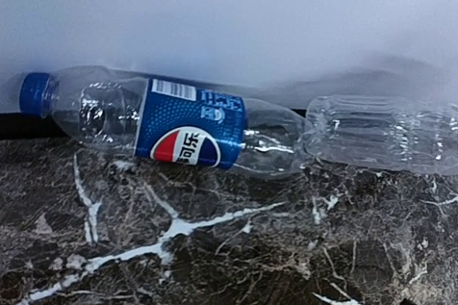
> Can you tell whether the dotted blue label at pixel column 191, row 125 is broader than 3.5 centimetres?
Yes
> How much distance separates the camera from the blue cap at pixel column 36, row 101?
Around 20.4 centimetres
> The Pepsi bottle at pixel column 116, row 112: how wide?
Around 6.0 centimetres
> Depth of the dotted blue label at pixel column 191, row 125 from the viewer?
Around 23.4 centimetres
